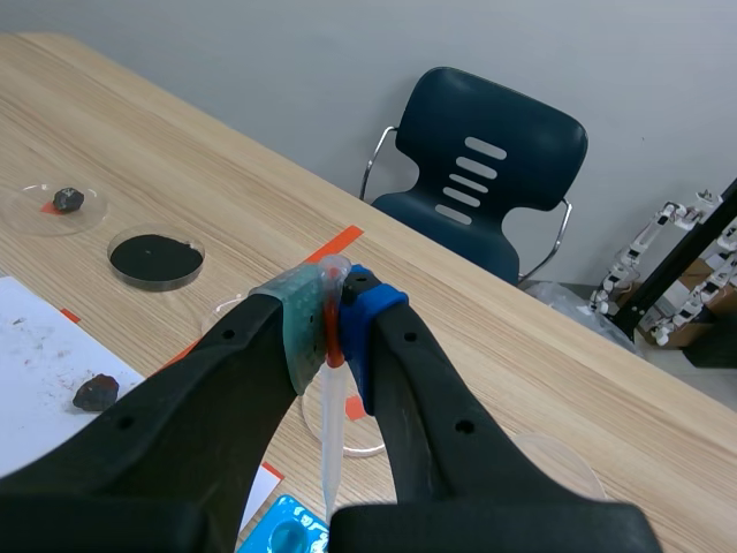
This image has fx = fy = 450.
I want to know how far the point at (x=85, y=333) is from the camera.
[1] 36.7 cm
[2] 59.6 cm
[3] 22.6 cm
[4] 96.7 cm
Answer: 1
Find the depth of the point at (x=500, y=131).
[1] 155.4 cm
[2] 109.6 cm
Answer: 2
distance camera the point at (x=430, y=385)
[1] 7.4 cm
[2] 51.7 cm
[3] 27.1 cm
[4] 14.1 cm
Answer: 1
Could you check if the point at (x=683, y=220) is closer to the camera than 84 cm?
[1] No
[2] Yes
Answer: 1
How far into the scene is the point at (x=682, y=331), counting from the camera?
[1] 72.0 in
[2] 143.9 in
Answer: 1
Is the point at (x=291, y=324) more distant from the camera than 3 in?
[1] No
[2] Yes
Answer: 2
